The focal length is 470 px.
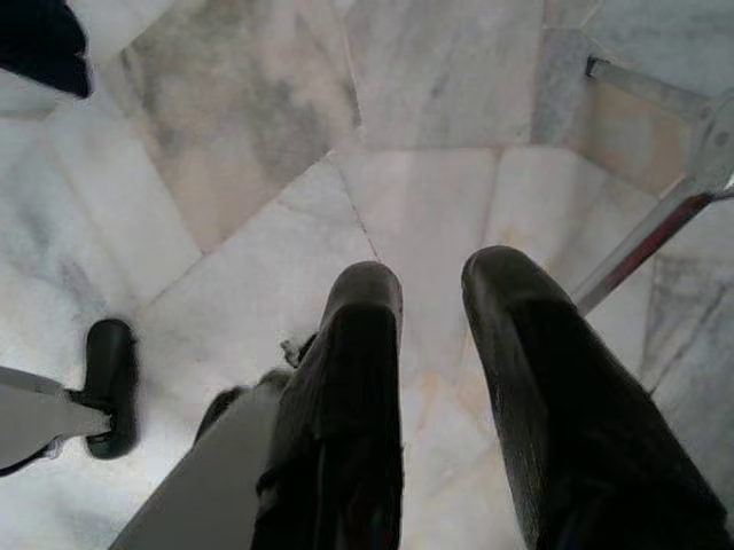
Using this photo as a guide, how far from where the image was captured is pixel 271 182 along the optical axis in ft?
2.161

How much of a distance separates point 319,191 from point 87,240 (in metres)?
0.340

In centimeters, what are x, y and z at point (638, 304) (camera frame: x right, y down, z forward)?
(38.6, 4.8, 66.0)

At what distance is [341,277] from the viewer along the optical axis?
0.097m

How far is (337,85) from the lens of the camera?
2.154ft

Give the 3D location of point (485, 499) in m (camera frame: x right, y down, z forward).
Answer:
(0.168, 0.325, 0.658)

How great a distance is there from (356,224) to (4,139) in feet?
1.710

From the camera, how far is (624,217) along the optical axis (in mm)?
658

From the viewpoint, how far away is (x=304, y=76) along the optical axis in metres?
0.657

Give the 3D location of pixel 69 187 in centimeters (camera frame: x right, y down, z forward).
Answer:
(-42.8, -12.0, 66.3)

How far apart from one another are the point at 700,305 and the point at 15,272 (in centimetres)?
98.2

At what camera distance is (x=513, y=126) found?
65.8 cm

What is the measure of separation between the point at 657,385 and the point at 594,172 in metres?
0.318

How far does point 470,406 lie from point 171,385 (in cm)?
42.7

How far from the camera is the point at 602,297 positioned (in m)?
0.479

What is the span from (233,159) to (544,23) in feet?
1.582

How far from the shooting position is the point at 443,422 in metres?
0.658

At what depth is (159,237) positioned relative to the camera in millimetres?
662
